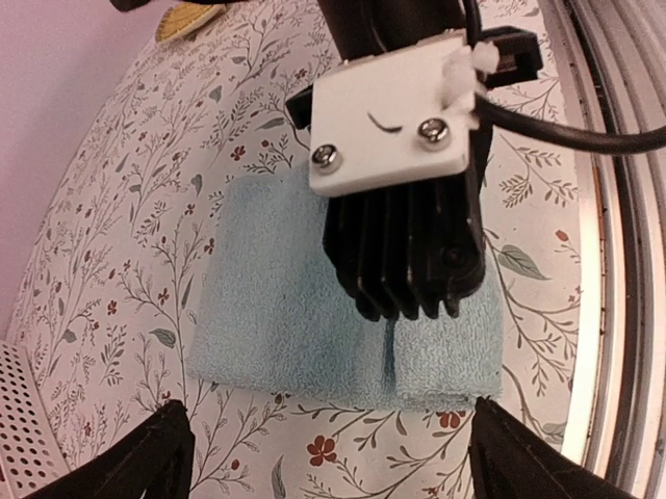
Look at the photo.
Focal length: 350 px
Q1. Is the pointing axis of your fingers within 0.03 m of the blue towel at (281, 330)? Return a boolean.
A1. False

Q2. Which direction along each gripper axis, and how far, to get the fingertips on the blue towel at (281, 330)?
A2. Left 0.030 m, down 0.050 m, forward 0.104 m

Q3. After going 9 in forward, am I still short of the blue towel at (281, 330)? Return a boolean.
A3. False

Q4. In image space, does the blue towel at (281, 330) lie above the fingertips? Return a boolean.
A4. True

